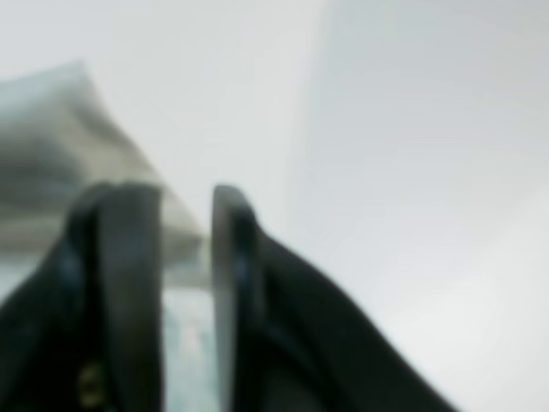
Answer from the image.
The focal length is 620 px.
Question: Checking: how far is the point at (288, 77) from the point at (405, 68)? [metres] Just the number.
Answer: 0.042

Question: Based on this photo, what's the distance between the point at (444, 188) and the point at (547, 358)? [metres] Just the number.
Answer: 0.074

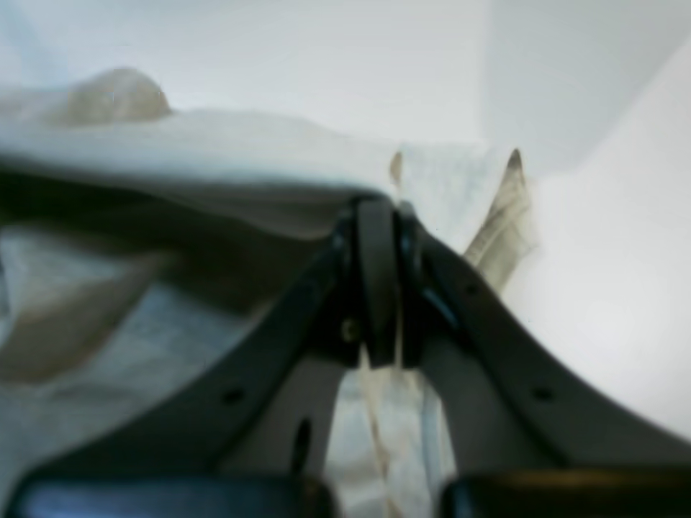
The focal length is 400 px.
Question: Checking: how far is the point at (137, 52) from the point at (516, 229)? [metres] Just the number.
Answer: 0.235

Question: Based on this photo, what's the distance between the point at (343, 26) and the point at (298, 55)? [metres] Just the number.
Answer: 0.034

